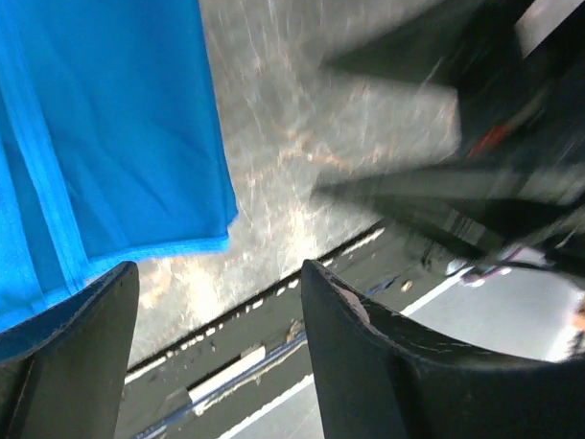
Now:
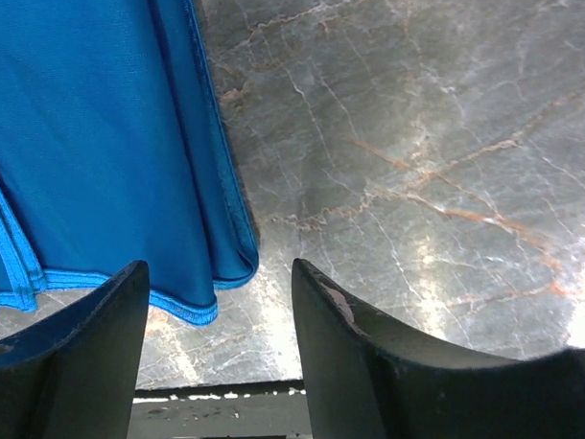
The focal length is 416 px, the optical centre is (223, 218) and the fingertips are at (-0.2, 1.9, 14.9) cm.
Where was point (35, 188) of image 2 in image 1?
[94, 192]
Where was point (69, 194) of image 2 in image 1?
[121, 190]
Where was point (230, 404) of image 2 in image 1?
[209, 340]
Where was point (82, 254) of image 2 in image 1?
[123, 236]
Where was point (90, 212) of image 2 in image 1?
[136, 200]
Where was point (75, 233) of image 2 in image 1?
[120, 220]
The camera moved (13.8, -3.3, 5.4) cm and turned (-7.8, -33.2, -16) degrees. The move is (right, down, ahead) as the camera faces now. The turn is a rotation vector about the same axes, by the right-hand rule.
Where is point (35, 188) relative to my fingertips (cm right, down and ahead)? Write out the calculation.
Same point in image 1: (94, 192)
Lens distortion: small
Without the rotation = (94, 192) rotated by (7.8, 33.2, 16) degrees = (360, 133)
Parallax in x = 360 - 35 = 325 px
Pixels from centre = 360 - 223 = 137 px
Depth = (focal length · move right - pixels from centre · move ahead) / parallax = (416 · 13.8 - 137 · 5.4) / 325 = (5740.8 - 739.8) / 325 = 5001 / 325 = 15.4 cm
Right of the camera = (x - centre x) · depth / focal length = (35 - 223) · 15.4 / 416 = -7.0 cm
Down from the camera = (y - centre y) · depth / focal length = (188 - 218) · 15.4 / 416 = -1.1 cm
Offset = (right, down, depth) - fingertips = (-7.0, -1.1, 15.4) - (-0.2, 1.9, 14.9) = (-6.8, -3.0, 0.5) cm
Between the fingers? no
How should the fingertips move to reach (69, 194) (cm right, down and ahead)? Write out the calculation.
Same point in image 1: (121, 190)
Lens distortion: small
Without the rotation = (121, 190) rotated by (7.8, 33.2, 16) degrees = (389, 136)
Parallax in x = 389 - 69 = 320 px
Pixels from centre = 389 - 223 = 166 px
Depth = (focal length · move right - pixels from centre · move ahead) / parallax = (416 · 13.8 - 166 · 5.4) / 320 = (5740.8 - 896.4) / 320 = 4844.4 / 320 = 15.1 cm
Right of the camera = (x - centre x) · depth / focal length = (69 - 223) · 15.1 / 416 = -5.6 cm
Down from the camera = (y - centre y) · depth / focal length = (194 - 218) · 15.1 / 416 = -0.9 cm
Offset = (right, down, depth) - fingertips = (-5.6, -0.9, 15.1) - (-0.2, 1.9, 14.9) = (-5.4, -2.8, 0.2) cm
Between the fingers? no
